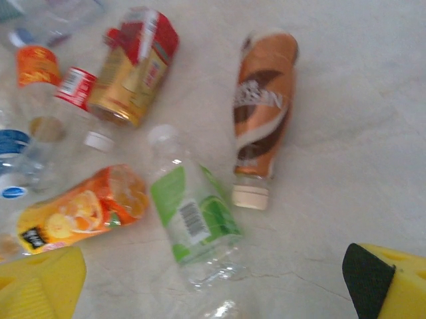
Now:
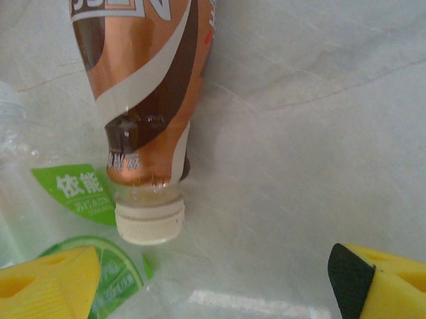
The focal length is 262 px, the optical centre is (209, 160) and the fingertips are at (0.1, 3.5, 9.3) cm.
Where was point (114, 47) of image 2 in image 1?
[256, 115]
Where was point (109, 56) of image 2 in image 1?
[252, 119]
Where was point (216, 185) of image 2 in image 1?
[283, 189]
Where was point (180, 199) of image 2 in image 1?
[267, 189]
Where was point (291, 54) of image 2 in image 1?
[325, 130]
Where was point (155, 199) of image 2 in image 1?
[256, 185]
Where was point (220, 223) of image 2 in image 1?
[284, 209]
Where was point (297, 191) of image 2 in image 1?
[328, 193]
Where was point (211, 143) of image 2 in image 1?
[282, 168]
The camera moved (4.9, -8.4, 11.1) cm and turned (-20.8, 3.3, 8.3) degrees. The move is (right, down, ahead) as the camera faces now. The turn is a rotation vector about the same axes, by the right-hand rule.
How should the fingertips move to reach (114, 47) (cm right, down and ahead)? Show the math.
Match in image 1: (256, 115)
Lens distortion: small
Without the rotation = (256, 115) rotated by (20.8, -3.3, -8.3) degrees = (231, 0)
Disparity in x = 231 − 114 = 117 px
Pixels from centre = 231 − 209 = 22 px
Depth = (focal length × move right − pixels from centre × move ahead) / disparity = (262 × 4.9 − 22 × 11.1) / 117 = (1283.8 − 244.2) / 117 = 1039.6 / 117 = 8.9 cm
Right of the camera = (x − centre x) × depth / focal length = (114 − 209) × 8.9 / 262 = -3.2 cm
Down from the camera = (y − centre y) × depth / focal length = (47 − 160) × 8.9 / 262 = -3.8 cm
From the fingertips = (right, down, depth) − fingertips = (-3.2, -3.8, 8.9) − (0.1, 3.5, 9.3) = (-3.3, -7.3, -0.4) cm
Between the fingers? no
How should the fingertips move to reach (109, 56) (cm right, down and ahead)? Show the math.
Match in image 1: (252, 119)
Lens distortion: small
Without the rotation = (252, 119) rotated by (20.8, -3.3, -8.3) degrees = (227, 6)
Disparity in x = 227 − 109 = 118 px
Pixels from centre = 227 − 209 = 18 px
Depth = (focal length × move right − pixels from centre × move ahead) / disparity = (262 × 4.9 − 18 × 11.1) / 118 = (1283.8 − 199.8) / 118 = 1084 / 118 = 9.2 cm
Right of the camera = (x − centre x) × depth / focal length = (109 − 209) × 9.2 / 262 = -3.5 cm
Down from the camera = (y − centre y) × depth / focal length = (56 − 160) × 9.2 / 262 = -3.7 cm
From the fingertips = (right, down, depth) − fingertips = (-3.5, -3.7, 9.2) − (0.1, 3.5, 9.3) = (-3.6, -7.2, -0.1) cm
Between the fingers? no
